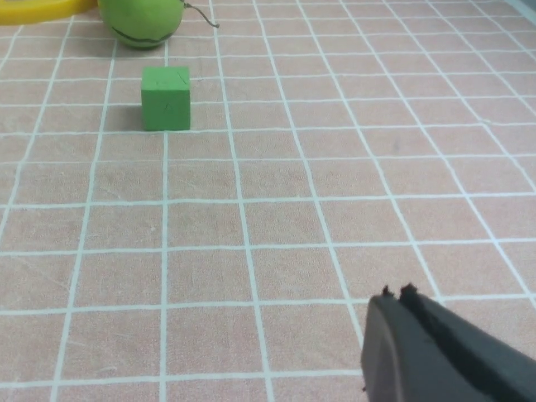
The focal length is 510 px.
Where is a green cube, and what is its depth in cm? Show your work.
Location: (165, 97)
Edge pixels: (165, 66), (165, 130)
Apparent size = 130 - 66 = 64 px
True size ~ 4.8 cm
Depth = focal length * true size / apparent size = 510 * 4.8 / 64 = 38.2 cm
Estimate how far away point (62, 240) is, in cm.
30.3
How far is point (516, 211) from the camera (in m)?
0.32
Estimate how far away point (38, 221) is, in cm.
31.5
